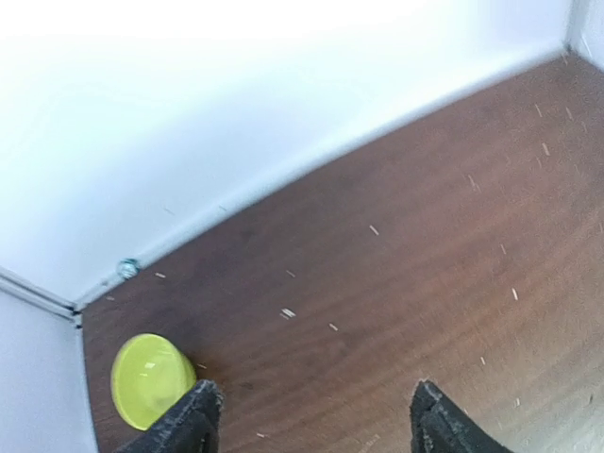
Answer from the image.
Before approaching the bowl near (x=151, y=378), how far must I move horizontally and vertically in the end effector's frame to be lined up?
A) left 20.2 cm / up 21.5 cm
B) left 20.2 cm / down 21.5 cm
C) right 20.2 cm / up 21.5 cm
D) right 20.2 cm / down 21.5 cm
B)
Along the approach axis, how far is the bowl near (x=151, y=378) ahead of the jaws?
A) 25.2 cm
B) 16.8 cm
B)
